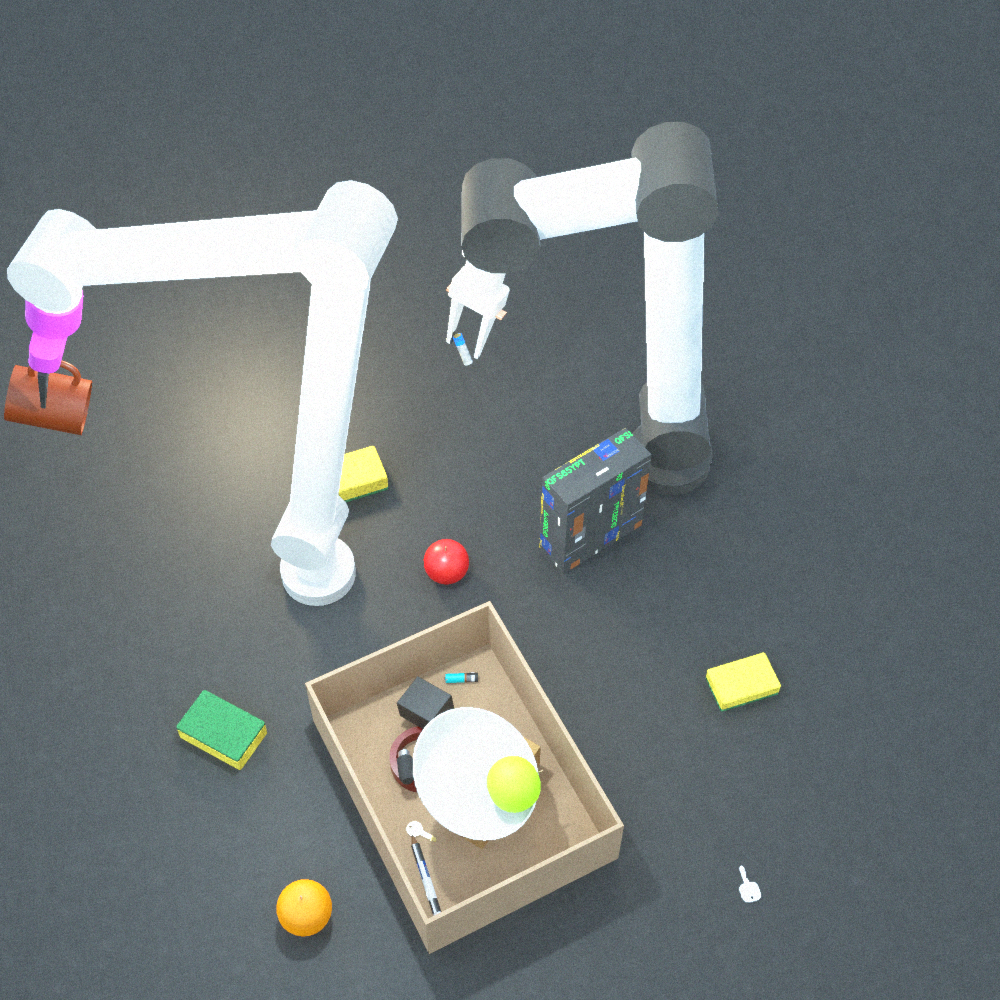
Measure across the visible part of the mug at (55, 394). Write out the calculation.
Actual size ≈ 11.4 cm
Opposite edges: (9, 385), (89, 401)
Size in the image = √((89 - 9)² + (401 - 385)²) = 82 px
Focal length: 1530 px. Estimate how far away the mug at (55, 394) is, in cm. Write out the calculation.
Depth = focal length × actual size / size in the image = 1530 × 11.4 / 82 = 212.7 cm
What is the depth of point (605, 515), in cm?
239.0
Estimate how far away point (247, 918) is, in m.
2.128
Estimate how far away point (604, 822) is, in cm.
214.6
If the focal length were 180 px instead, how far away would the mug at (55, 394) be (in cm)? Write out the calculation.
Depth = focal length × actual size / size in the image = 180 × 11.4 / 82 = 25.0 cm
